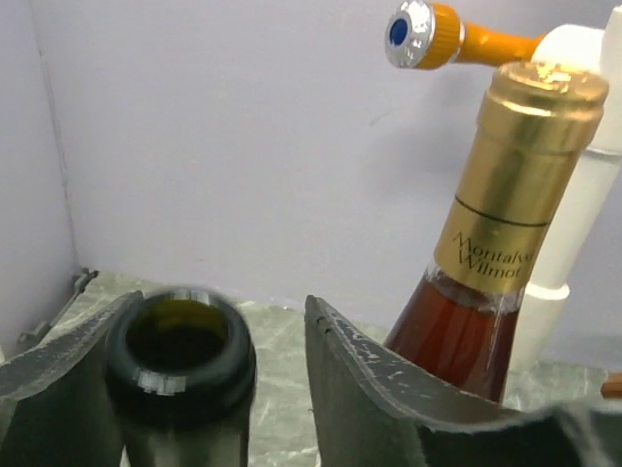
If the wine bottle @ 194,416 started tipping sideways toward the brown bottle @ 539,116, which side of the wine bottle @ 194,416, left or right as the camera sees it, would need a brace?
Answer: Right
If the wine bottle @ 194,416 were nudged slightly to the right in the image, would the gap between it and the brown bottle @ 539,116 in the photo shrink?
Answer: Yes
